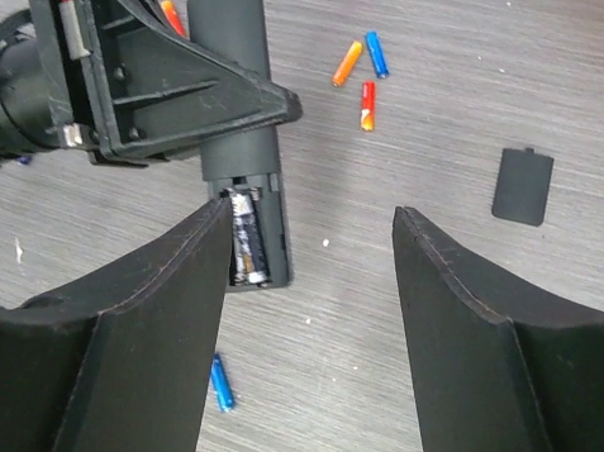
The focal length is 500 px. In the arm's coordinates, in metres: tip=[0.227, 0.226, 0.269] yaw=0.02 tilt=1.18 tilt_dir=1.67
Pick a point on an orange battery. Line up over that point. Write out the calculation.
Orange battery: at (356, 50)
Going straight down, the gripper lands at: (377, 275)
Offset right in the image: about -0.012 m
Offset up in the image: about 0.189 m
Image right, in the arm's axes = (cos(yaw), sin(yaw)) = (cos(0.02), sin(0.02)) = (1.000, 0.020)
Image up, in the arm's axes = (-sin(yaw), cos(yaw)) = (-0.020, 1.000)
Move = offset right * image right + offset up * image up = -0.012 * (1.000, 0.020) + 0.189 * (-0.020, 1.000) = (-0.016, 0.189) m
Goal = tip + move = (0.227, 0.226) + (-0.016, 0.189) = (0.211, 0.415) m
Length of the move = sqrt((-0.016)^2 + 0.189^2) = 0.190 m
Already lined up (within 0.02 m)? 0.190 >= 0.02, so no
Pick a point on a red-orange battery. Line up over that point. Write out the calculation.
Red-orange battery: at (370, 90)
Going straight down, the gripper lands at: (377, 275)
Offset right in the image: about -0.001 m
Offset up in the image: about 0.151 m
Image right, in the arm's axes = (cos(yaw), sin(yaw)) = (cos(0.02), sin(0.02)) = (1.000, 0.020)
Image up, in the arm's axes = (-sin(yaw), cos(yaw)) = (-0.020, 1.000)
Move = offset right * image right + offset up * image up = -0.001 * (1.000, 0.020) + 0.151 * (-0.020, 1.000) = (-0.004, 0.151) m
Goal = tip + move = (0.227, 0.226) + (-0.004, 0.151) = (0.223, 0.377) m
Length of the move = sqrt((-0.004)^2 + 0.151^2) = 0.151 m
Already lined up (within 0.02 m)? 0.151 >= 0.02, so no
